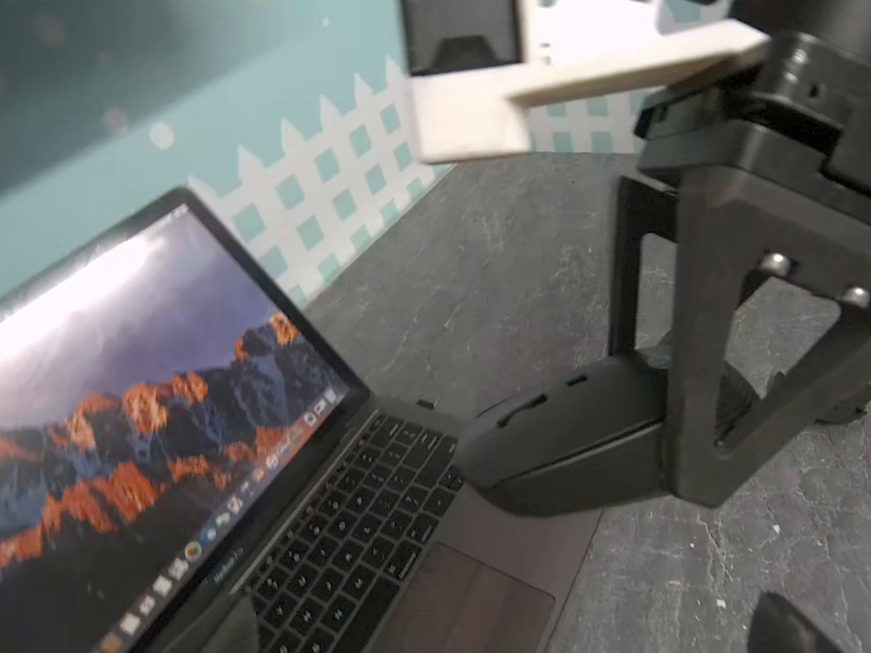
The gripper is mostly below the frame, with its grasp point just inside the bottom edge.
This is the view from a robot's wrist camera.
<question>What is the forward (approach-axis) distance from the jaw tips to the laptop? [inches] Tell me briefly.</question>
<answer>8.2 inches ahead.</answer>
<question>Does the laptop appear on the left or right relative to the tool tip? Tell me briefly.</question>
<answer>The laptop? left.</answer>
